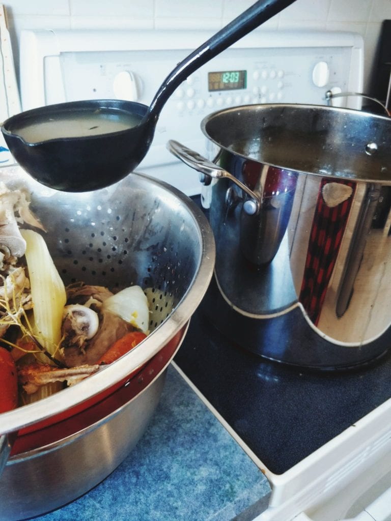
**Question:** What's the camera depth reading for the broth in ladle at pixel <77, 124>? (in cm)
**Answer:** 51.3 cm

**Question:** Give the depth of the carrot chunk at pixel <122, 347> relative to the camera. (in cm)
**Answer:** 51.3 cm

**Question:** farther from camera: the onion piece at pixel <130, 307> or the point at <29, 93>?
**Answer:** The point at <29, 93>

